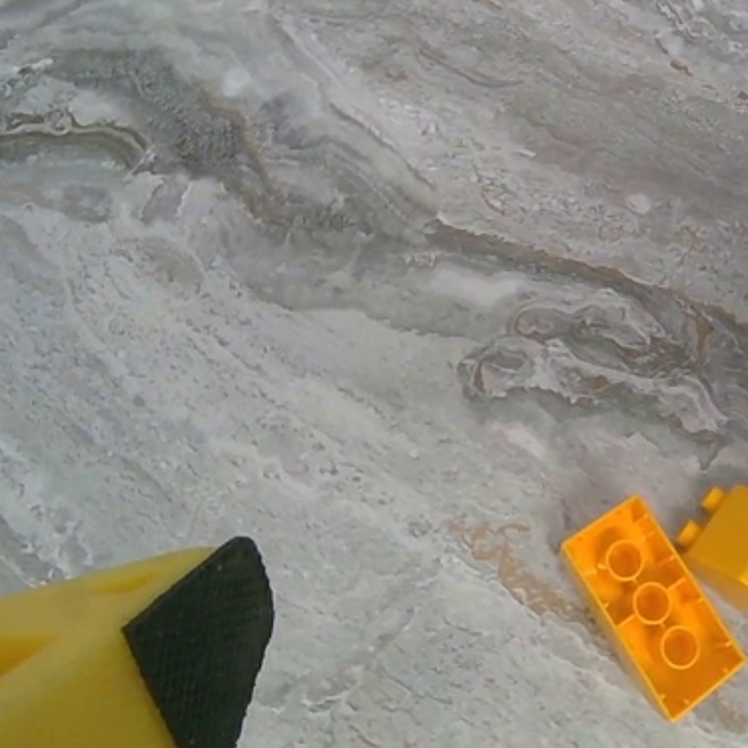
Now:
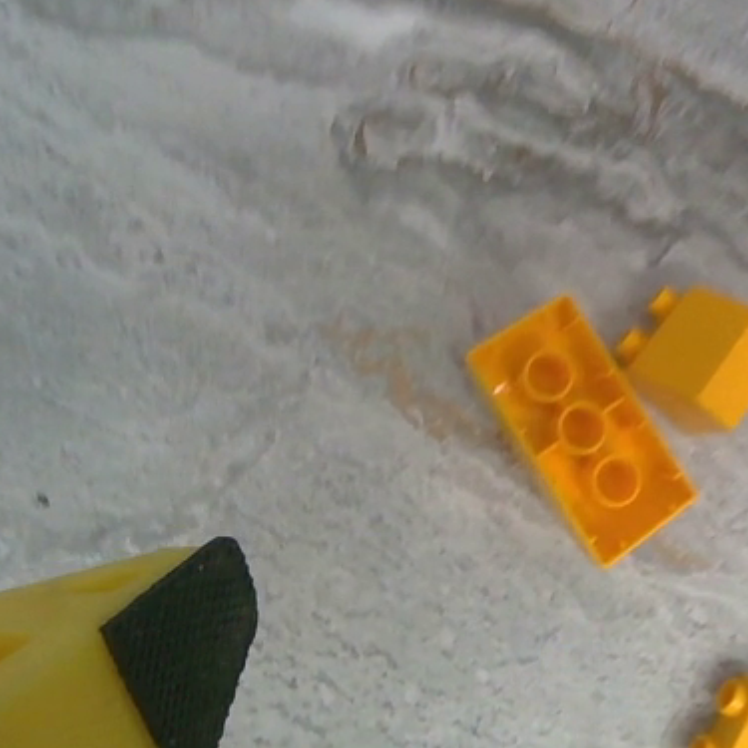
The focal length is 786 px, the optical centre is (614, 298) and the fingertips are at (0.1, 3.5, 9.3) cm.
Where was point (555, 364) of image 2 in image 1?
[630, 551]
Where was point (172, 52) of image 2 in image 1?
[347, 317]
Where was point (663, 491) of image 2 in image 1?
[717, 656]
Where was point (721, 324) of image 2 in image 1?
out of view
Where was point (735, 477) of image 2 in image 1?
out of view
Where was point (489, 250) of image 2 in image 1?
[576, 459]
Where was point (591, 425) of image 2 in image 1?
[659, 601]
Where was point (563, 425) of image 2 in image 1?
[637, 601]
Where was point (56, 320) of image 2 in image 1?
[262, 520]
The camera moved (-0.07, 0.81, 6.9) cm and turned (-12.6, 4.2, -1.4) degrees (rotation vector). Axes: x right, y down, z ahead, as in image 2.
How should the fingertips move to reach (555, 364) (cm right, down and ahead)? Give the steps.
In image 1: (630, 551)
Lens distortion: small, but the shift is too small to rely on once the turn is undone
Depth by eye ~ 20.1 cm
Right of the camera = (x - centre x) * depth / focal length = (555 - 614) * 20.1 / 786 = -1.5 cm
Down from the camera = (y - centre y) * depth / focal length = (364 - 298) * 20.1 / 786 = 1.7 cm
From the fingertips = (right, down, depth) - fingertips = (-1.5, 1.7, 20.1) - (0.1, 3.5, 9.3) = (-1.6, -1.8, 10.8) cm
Would the fingertips close on that exact spot? no
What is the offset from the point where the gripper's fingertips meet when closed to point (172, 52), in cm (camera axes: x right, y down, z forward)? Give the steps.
In image 1: (347, 317)
Lens distortion: small
Without the rotation = (347, 317) rotated by (12.6, -4.2, 1.4) degrees = (276, 132)
Disparity in x = 276 - 172 = 104 px
Pixels from centre = 276 - 614 = -338 px
Depth = (focal length * move right - pixels from centre * move ahead) / disparity = (786 * (-0.07) - (-338) * 6.9) / 104 = (-55.02 - (-2332.2)) / 104 = 2277.18 / 104 = 21.9 cm
Right of the camera ~ -12.5 cm
Down from the camera ~ -6.9 cm
From the fingertips = (right, down, depth) - fingertips = (-12.5, -6.9, 21.9) - (0.1, 3.5, 9.3) = (-12.6, -10.4, 12.6) cm
Would the fingertips close on that exact spot? no
